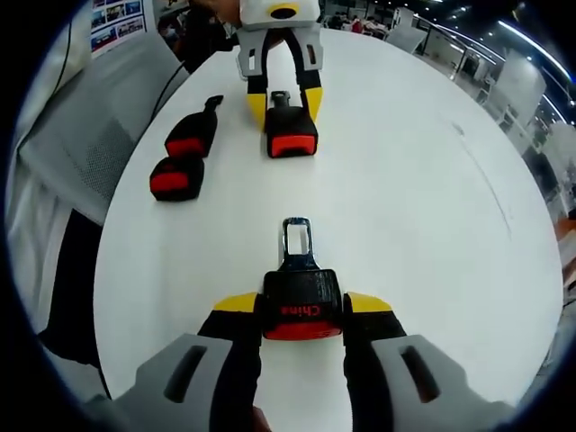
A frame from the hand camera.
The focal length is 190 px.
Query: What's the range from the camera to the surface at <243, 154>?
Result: About 0.202 metres
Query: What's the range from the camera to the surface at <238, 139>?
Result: About 0.216 metres
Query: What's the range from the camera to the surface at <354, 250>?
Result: About 0.153 metres
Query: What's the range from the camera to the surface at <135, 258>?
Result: About 0.133 metres
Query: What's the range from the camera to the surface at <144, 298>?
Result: About 0.117 metres
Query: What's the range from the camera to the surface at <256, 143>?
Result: About 0.211 metres
